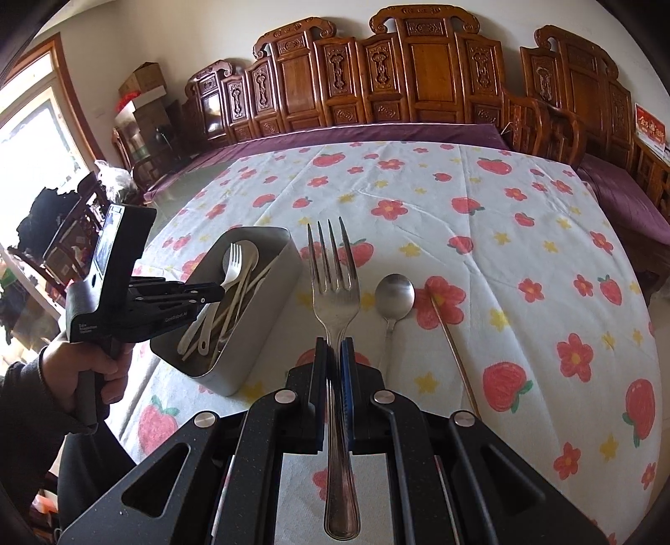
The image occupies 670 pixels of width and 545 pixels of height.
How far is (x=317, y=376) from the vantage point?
8.9 cm

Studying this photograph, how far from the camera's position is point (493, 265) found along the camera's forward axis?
272 mm

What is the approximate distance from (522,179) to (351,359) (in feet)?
1.687

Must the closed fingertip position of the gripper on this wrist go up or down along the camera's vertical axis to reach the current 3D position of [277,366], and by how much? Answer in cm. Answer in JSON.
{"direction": "down", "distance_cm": 4.9}

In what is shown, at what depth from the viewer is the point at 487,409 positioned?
176 millimetres

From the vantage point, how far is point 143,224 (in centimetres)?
14.8

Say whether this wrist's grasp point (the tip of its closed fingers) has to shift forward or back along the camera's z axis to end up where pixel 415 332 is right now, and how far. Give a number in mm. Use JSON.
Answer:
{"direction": "forward", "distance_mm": 116}

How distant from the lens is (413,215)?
0.363 metres

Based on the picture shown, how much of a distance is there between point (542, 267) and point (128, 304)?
0.439m

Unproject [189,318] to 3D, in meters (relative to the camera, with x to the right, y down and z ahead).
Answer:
(-0.123, 0.030, 0.196)

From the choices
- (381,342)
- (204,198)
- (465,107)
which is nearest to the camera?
(381,342)

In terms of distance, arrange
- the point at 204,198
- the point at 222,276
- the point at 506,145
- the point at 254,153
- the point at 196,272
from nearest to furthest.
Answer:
the point at 196,272, the point at 222,276, the point at 204,198, the point at 506,145, the point at 254,153

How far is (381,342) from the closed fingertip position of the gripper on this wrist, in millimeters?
128

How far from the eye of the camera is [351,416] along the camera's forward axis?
0.072 meters

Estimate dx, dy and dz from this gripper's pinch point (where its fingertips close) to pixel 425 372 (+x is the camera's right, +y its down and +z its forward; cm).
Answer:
(8.3, 4.5, 8.6)

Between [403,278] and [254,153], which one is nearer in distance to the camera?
[403,278]

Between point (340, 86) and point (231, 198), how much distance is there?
0.957m

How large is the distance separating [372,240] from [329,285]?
0.698ft

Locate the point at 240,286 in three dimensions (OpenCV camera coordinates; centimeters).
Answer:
(-12.0, 0.5, 32.0)

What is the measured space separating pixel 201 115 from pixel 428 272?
1.950 m

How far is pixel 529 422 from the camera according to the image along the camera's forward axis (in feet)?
0.502

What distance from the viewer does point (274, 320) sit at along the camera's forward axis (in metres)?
0.288

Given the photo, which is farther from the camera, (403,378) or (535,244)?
(535,244)

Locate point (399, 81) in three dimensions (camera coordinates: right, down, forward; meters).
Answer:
(0.306, -0.935, 0.904)

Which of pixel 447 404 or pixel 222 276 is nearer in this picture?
pixel 447 404

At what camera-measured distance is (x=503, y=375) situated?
0.190 metres

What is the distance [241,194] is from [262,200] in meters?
0.096
